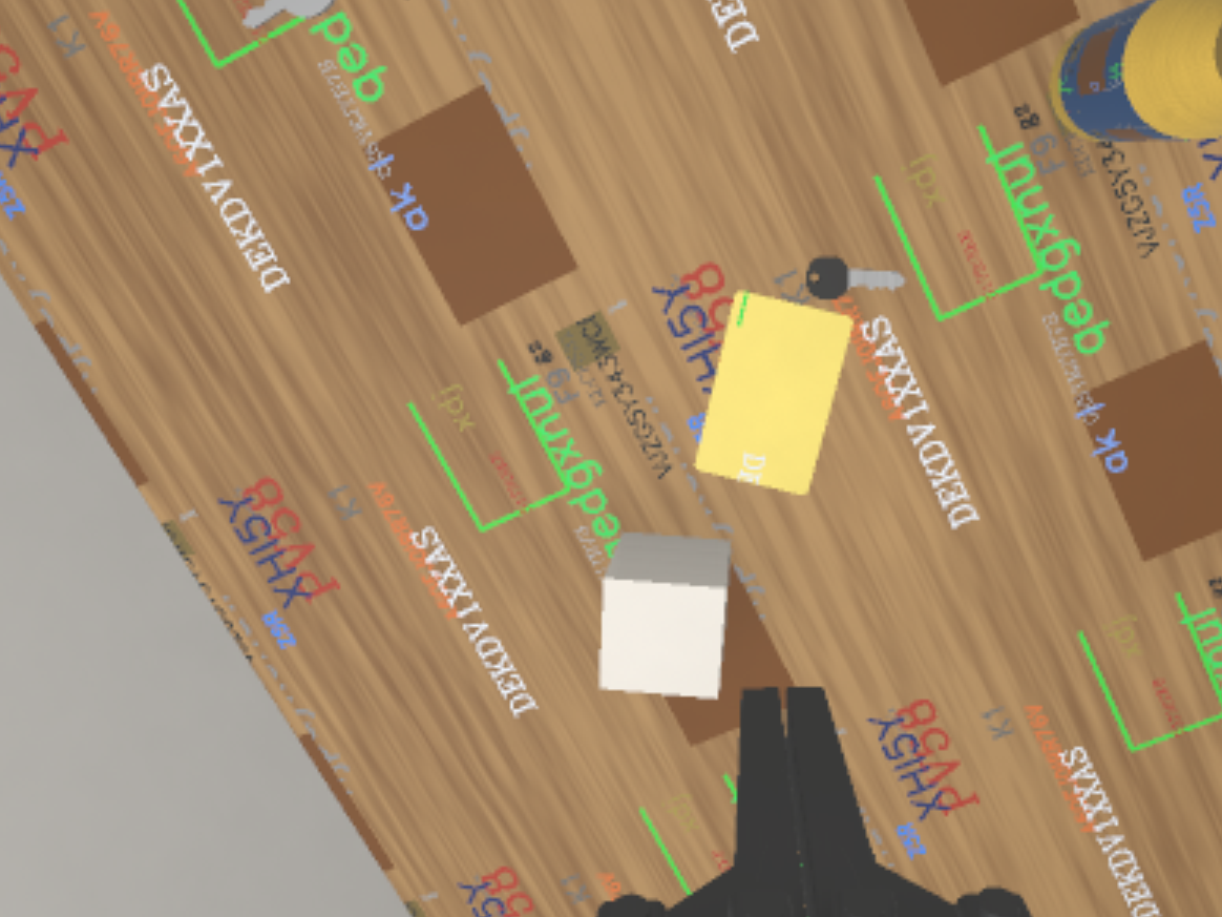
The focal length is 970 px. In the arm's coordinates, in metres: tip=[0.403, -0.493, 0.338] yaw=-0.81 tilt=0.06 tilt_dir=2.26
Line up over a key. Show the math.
Key: at (845, 278)
Spot straight below the gripper: (778, 359)
Error right in the image ≈ 0.030 m
Error up in the image ≈ 0.037 m
Image right, in the arm's axes = (cos(yaw), sin(yaw)) = (cos(-0.81), sin(-0.81)) = (0.689, -0.724)
Image up, in the arm's axes = (-sin(yaw), cos(yaw)) = (0.724, 0.689)
Move = error right × image right + error up × image up = 0.030 × (0.689, -0.724) + 0.037 × (0.724, 0.689) = (0.047, 0.004) m
New position = tip + move = (0.403, -0.493) + (0.047, 0.004) = (0.450, -0.489) m
Distance to move = √(0.047² + 0.004²) = 0.047 m
Lined up before moving (within 0.02 m)? 0.047 ≥ 0.02, so no
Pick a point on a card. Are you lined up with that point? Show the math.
Card: at (773, 392)
Spot straight below the gripper: (778, 359)
Error right in the image ≈ -0.002 m
Error up in the image ≈ -0.015 m
Image right, in the arm's axes = (cos(yaw), sin(yaw)) = (cos(-0.81), sin(-0.81)) = (0.689, -0.724)
Image up, in the arm's axes = (-sin(yaw), cos(yaw)) = (0.724, 0.689)
Move = error right × image right + error up × image up = -0.002 × (0.689, -0.724) + (-0.015) × (0.724, 0.689) = (-0.012, -0.009) m
New position = tip + move = (0.403, -0.493) + (-0.012, -0.009) = (0.391, -0.502) m
Distance to move = √((-0.012)² + (-0.009)²) = 0.015 m
Lined up (within 0.02 m)? 0.015 < 0.02, so yes
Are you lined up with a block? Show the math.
Block: at (666, 616)
Spot straight below the gripper: (778, 359)
Error right in the image ≈ -0.047 m
Error up in the image ≈ -0.100 m
Image right, in the arm's axes = (cos(yaw), sin(yaw)) = (cos(-0.81), sin(-0.81)) = (0.689, -0.724)
Image up, in the arm's axes = (-sin(yaw), cos(yaw)) = (0.724, 0.689)
Move = error right × image right + error up × image up = -0.047 × (0.689, -0.724) + (-0.100) × (0.724, 0.689) = (-0.105, -0.035) m
New position = tip + move = (0.403, -0.493) + (-0.105, -0.035) = (0.298, -0.528) m
Distance to move = √((-0.105)² + (-0.035)²) = 0.111 m
Lined up (within 0.02 m)? 0.111 ≥ 0.02, so no
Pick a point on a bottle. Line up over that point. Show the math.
Bottle: at (1198, 61)
Spot straight below the gripper: (778, 359)
Error right in the image ≈ 0.122 m
Error up in the image ≈ 0.114 m
Image right, in the arm's axes = (cos(yaw), sin(yaw)) = (cos(-0.81), sin(-0.81)) = (0.689, -0.724)
Image up, in the arm's axes = (-sin(yaw), cos(yaw)) = (0.724, 0.689)
Move = error right × image right + error up × image up = 0.122 × (0.689, -0.724) + 0.114 × (0.724, 0.689) = (0.167, -0.010) m
New position = tip + move = (0.403, -0.493) + (0.167, -0.010) = (0.570, -0.503) m
Distance to move = √(0.167² + (-0.010)²) = 0.167 m
Lined up before moving (within 0.02 m)? 0.167 ≥ 0.02, so no
